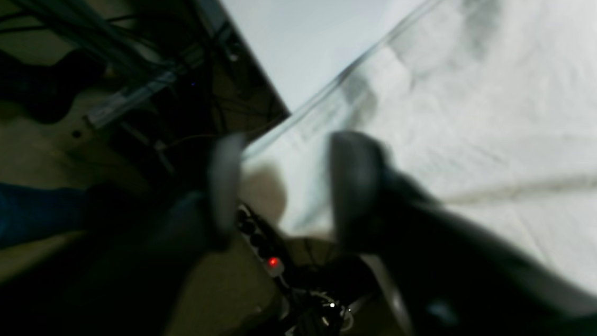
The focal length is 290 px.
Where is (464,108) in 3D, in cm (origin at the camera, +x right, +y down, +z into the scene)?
(9.7, -3.5, 17.1)

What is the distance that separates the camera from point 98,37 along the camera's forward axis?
20.09 inches

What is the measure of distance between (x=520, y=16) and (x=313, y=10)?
5.03 inches

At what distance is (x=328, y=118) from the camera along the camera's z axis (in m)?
0.163

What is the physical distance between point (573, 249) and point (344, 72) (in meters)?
0.172

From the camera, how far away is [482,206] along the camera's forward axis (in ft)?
0.558

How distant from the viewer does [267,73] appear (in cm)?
16.1

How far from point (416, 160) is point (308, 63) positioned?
0.271 feet

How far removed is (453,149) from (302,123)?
0.291 ft

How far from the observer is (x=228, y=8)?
160 millimetres

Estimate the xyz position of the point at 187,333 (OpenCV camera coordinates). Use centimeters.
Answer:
(-31.4, 46.7, 80.2)

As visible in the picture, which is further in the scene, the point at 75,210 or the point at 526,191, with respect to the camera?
the point at 75,210

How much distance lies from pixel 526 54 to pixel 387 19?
0.088 m

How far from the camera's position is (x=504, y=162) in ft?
0.564

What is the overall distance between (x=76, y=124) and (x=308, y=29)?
2.933ft

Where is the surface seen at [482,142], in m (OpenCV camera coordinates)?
(0.108, -0.015, 0.171)

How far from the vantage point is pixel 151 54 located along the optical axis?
0.766 m

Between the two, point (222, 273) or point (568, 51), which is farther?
point (222, 273)

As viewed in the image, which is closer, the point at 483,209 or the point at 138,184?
the point at 483,209

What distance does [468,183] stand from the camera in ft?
0.554

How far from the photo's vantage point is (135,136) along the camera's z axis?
0.772 metres
